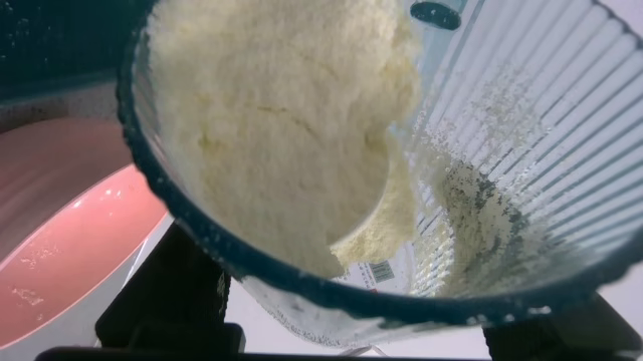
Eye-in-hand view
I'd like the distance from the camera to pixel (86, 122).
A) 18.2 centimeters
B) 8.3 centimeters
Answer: A
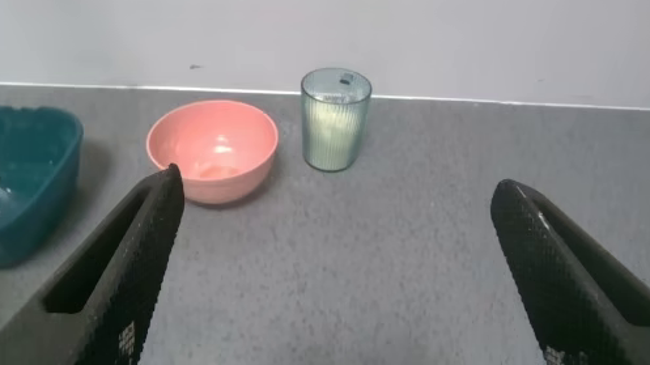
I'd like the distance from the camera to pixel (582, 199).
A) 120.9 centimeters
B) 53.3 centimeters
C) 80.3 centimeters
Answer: B
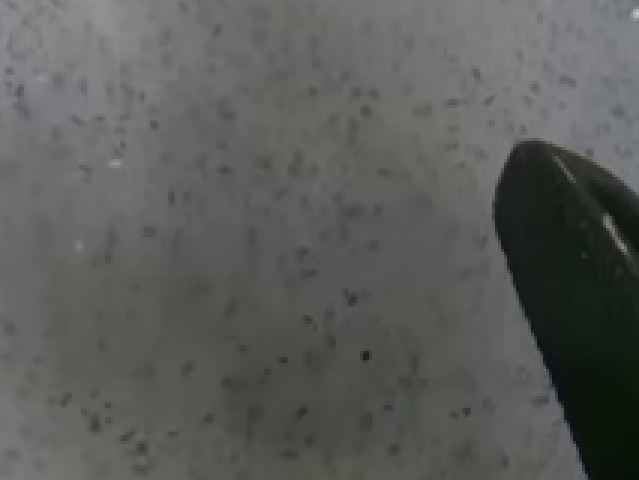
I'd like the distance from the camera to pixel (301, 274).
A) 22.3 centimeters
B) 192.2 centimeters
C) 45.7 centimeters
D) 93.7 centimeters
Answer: A
